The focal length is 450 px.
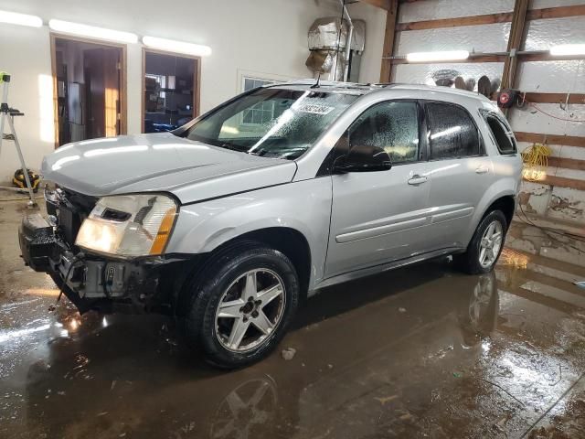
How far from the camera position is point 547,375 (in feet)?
9.04

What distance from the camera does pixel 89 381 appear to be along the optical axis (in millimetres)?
2312

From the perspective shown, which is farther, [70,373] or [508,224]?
[508,224]

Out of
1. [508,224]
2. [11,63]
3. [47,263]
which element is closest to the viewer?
[47,263]

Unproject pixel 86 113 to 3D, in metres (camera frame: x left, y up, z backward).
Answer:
(4.31, 2.21, -9.43)

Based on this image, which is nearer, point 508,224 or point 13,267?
point 13,267

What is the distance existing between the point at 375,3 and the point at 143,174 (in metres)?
8.25

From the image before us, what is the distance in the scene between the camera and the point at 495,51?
8.03 meters

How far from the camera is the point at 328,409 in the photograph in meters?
2.25

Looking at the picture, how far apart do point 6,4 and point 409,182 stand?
6095 millimetres

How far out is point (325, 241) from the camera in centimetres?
270

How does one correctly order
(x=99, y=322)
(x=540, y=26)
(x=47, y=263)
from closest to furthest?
(x=47, y=263) < (x=99, y=322) < (x=540, y=26)

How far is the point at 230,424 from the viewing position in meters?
2.09

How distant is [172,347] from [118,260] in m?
0.84

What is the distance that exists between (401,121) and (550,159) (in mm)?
5637

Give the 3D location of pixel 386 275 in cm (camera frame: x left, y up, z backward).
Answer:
(-87, -52, -420)

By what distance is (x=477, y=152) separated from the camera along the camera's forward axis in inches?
148

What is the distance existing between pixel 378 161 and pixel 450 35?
7.39 m

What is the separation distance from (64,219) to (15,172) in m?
4.98

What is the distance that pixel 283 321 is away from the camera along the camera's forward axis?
2654 mm

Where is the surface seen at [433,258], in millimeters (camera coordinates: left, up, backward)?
(-1149, -316, -3670)

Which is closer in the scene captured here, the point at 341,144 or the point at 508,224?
the point at 341,144

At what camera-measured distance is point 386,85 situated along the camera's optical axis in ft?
10.7
